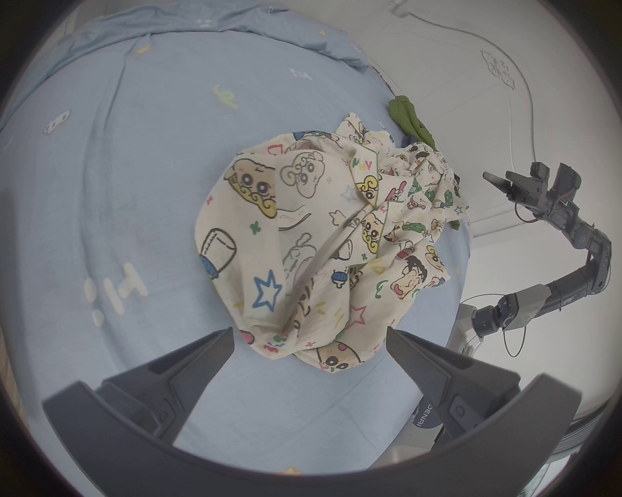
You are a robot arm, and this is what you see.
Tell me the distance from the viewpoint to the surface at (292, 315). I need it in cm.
12.5 cm

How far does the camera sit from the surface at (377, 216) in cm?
19.7 cm

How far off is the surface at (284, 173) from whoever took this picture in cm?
12.7 cm

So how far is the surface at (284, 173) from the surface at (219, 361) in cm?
13.4 cm

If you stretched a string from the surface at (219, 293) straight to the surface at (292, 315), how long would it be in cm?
5.6 cm

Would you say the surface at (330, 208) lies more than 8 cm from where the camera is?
yes

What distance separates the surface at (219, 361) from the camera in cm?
7.1 cm

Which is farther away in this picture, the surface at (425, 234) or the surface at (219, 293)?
the surface at (425, 234)

